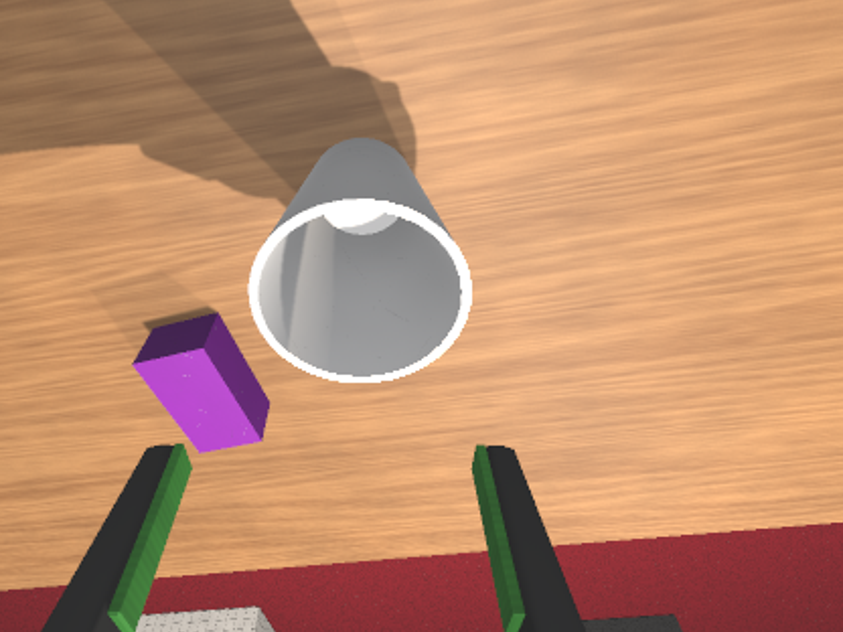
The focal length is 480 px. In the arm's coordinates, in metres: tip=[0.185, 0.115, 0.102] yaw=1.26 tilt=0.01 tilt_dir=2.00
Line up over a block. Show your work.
Block: pixel (205, 383)
Going straight down, the gripper lands at: (347, 222)
Offset right in the image ≈ -0.075 m
Offset up in the image ≈ -0.080 m
Image right, in the arm's axes = (cos(yaw), sin(yaw)) = (cos(1.26), sin(1.26)) = (0.306, 0.952)
Image up, in the arm's axes = (-sin(yaw), cos(yaw)) = (-0.952, 0.306)
Move = offset right * image right + offset up * image up = -0.075 * (0.306, 0.952) + (-0.080) * (-0.952, 0.306) = (0.053, -0.096) m
New position = tip + move = (0.185, 0.115) + (0.053, -0.096) = (0.238, 0.019) m
Distance to move = sqrt(0.053^2 + (-0.096)^2) = 0.110 m
Lined up before the move (within 0.02 m)? 0.110 >= 0.02, so no
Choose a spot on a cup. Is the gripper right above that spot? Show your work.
Cup: pixel (359, 270)
Going straight down, the gripper lands at: (347, 222)
Offset right in the image ≈ 0.007 m
Offset up in the image ≈ -0.011 m
Image right, in the arm's axes = (cos(yaw), sin(yaw)) = (cos(1.26), sin(1.26)) = (0.306, 0.952)
Image up, in the arm's axes = (-sin(yaw), cos(yaw)) = (-0.952, 0.306)
Move = offset right * image right + offset up * image up = 0.007 * (0.306, 0.952) + (-0.011) * (-0.952, 0.306) = (0.013, 0.003) m
New position = tip + move = (0.185, 0.115) + (0.013, 0.003) = (0.198, 0.118) m
Distance to move = sqrt(0.013^2 + 0.003^2) = 0.013 m
Lined up (within 0.02 m)? 0.013 < 0.02, so yes
